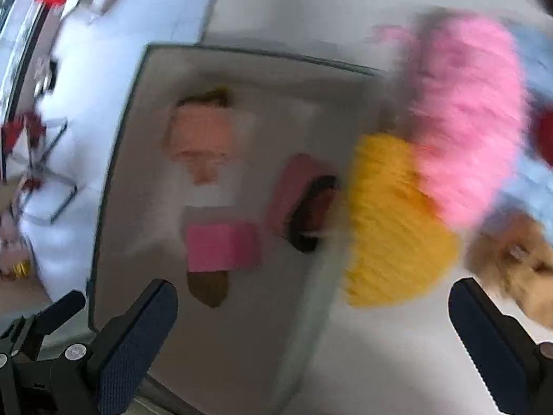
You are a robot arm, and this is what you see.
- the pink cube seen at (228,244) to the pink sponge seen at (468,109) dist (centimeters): 22.6
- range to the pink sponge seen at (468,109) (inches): 7.2
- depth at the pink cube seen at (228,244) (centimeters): 28.7
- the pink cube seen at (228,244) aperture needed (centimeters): 4.3
